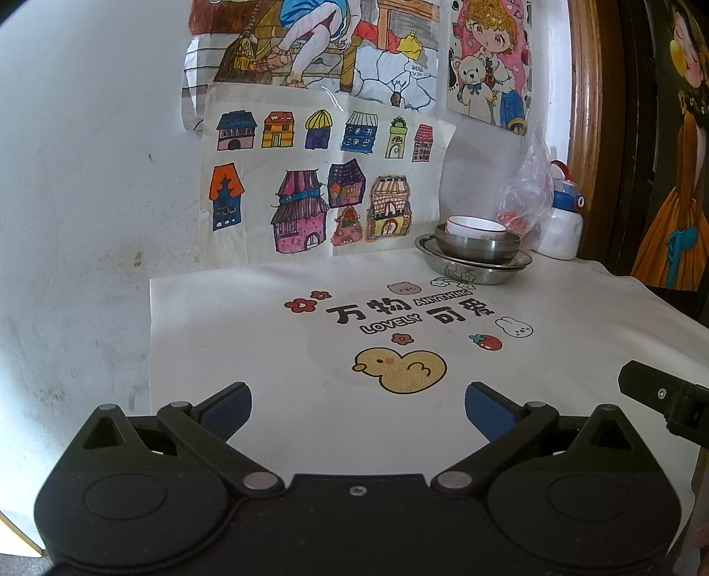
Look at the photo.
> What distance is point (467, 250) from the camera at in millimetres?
407 mm
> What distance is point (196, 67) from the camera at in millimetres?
269 mm
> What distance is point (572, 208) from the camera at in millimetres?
522 mm
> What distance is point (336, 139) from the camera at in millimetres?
398 mm
